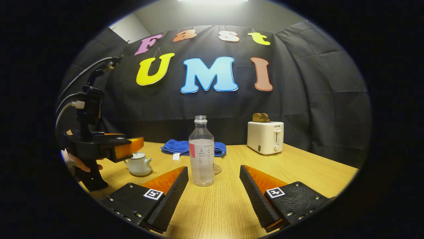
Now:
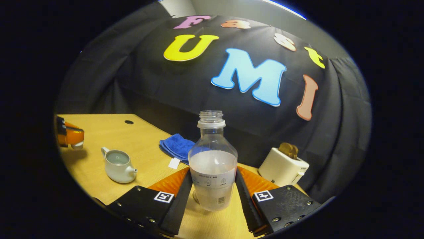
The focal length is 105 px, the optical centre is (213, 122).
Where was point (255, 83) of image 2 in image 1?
[213, 80]
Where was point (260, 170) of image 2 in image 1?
[248, 144]
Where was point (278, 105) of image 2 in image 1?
[237, 88]
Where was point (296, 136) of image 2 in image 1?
[267, 107]
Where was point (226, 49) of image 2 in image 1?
[183, 62]
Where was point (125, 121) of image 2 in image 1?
hidden
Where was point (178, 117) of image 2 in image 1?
[168, 126]
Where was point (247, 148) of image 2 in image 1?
[230, 130]
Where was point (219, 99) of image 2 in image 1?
[192, 102]
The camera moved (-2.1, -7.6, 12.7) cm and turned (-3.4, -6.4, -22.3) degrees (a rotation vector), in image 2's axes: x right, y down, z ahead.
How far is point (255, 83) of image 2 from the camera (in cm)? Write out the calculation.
Match in image 1: (213, 80)
Lens distortion: too large to triangulate
Depth ≈ 43.4 cm
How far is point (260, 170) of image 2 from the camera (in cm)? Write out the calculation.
Match in image 1: (248, 144)
Lens distortion: too large to triangulate
Depth ≈ 41.2 cm
